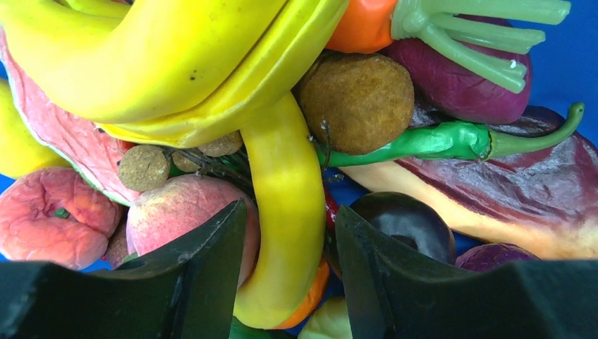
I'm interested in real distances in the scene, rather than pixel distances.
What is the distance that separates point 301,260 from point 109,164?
0.368 feet

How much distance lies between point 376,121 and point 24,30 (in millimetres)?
128

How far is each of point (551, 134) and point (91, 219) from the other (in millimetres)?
251

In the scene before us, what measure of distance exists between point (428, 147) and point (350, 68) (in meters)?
0.058

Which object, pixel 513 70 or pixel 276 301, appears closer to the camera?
pixel 513 70

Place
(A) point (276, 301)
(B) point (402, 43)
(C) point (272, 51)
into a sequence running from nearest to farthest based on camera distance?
(C) point (272, 51)
(B) point (402, 43)
(A) point (276, 301)

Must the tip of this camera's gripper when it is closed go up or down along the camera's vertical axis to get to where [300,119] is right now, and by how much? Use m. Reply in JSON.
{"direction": "up", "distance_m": 0.043}

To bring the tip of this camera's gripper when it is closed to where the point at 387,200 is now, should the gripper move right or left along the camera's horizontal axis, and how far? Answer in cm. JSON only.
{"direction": "right", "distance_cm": 4.7}

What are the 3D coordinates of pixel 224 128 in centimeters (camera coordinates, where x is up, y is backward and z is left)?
(1.3, -8.9, 2.0)

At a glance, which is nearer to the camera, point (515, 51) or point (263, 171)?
point (515, 51)

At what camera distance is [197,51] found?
0.065 m

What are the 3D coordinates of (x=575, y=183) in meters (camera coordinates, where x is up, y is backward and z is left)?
(-0.006, -0.158, -0.148)

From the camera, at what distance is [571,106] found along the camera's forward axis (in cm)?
14.6

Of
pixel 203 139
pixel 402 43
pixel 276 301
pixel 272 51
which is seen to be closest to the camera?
pixel 272 51

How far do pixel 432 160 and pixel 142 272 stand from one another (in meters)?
0.161

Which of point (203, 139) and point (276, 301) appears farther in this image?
point (276, 301)

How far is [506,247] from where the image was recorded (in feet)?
0.513

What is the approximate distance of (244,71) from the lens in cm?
7.3

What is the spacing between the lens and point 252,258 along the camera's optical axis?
0.158m

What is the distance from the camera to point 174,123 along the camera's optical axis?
0.088 meters

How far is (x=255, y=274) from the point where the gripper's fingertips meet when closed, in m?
0.041

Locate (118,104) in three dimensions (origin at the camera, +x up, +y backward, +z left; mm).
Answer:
(18, -79, 46)

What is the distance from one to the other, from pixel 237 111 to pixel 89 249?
0.493 feet

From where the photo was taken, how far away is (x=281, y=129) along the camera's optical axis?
13.7cm

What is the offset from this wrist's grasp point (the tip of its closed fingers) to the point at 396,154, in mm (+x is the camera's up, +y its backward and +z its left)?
(28, -14, -57)

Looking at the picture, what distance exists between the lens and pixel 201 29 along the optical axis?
62mm

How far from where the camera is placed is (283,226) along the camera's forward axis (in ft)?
0.471
